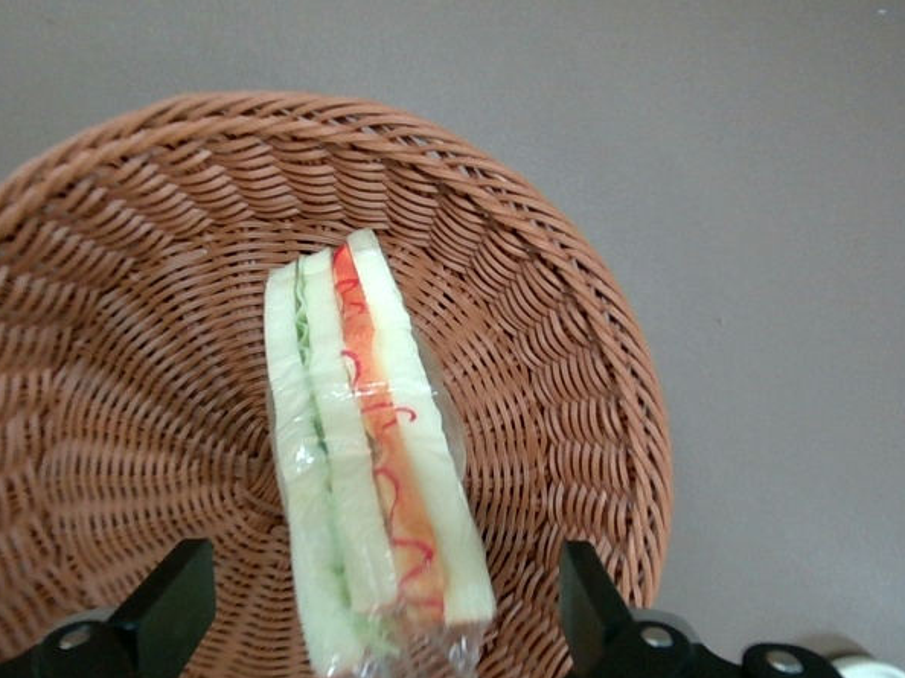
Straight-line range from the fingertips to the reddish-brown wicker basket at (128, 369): 0.153 meters.
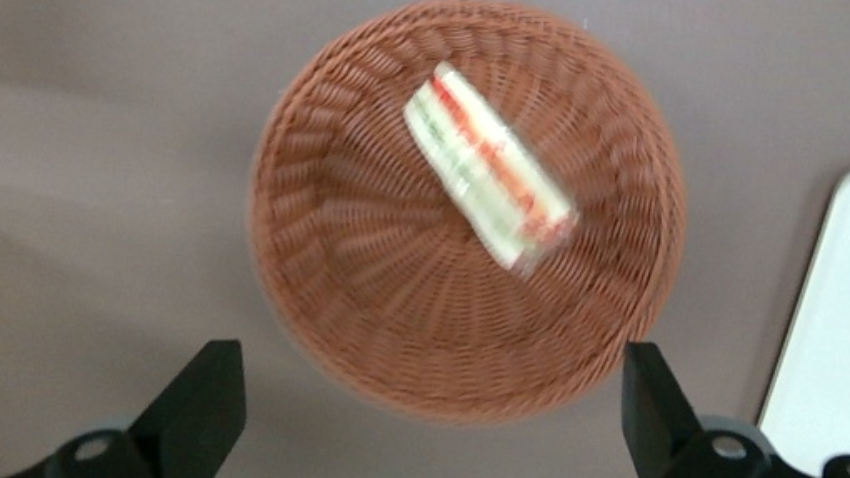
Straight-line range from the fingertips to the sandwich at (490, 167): 0.221 meters.
